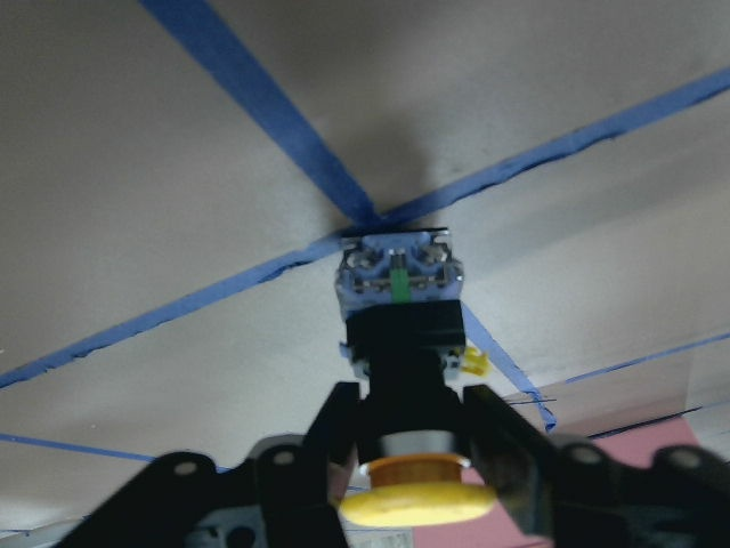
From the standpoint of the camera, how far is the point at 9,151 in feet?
0.39

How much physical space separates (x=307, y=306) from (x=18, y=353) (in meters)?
0.11

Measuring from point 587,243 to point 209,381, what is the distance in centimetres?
17.8

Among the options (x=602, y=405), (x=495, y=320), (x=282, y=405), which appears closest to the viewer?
(x=495, y=320)

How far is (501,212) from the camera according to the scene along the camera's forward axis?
17.0cm

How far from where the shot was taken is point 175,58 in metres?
0.11

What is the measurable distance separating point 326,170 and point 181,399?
0.580ft

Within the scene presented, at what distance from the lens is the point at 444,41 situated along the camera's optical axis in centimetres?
11.3

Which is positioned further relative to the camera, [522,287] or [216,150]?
[522,287]

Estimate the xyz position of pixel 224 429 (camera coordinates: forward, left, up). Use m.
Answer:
(0.324, 0.091, -0.096)

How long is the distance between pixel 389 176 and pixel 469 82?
0.113 feet

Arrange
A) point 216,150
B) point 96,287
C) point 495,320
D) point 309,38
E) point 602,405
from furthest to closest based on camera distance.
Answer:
point 602,405
point 495,320
point 96,287
point 216,150
point 309,38

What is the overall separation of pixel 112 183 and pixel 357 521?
0.10m

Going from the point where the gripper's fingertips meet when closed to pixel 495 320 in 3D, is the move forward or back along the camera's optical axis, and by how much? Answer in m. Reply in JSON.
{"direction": "forward", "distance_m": 0.085}

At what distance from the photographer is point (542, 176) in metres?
0.16

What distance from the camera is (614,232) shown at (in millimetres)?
193

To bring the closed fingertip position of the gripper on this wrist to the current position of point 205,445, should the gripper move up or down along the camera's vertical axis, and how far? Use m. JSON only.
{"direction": "down", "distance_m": 0.075}

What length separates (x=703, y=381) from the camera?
0.42 m

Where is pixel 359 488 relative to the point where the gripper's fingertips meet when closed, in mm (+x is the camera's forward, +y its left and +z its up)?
(115, 19, -72)

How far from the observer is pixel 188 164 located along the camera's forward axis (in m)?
0.13

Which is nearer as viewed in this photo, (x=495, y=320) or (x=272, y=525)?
(x=272, y=525)

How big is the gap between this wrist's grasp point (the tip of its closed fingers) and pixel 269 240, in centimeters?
6.5

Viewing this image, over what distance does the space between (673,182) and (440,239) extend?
3.12 inches

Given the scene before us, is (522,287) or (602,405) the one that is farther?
(602,405)

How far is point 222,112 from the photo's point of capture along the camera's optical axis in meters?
0.12

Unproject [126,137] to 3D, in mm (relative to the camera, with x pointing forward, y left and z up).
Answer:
(121, 56, 31)

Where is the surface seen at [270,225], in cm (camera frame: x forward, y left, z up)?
(15.7, 3.0, 1.4)
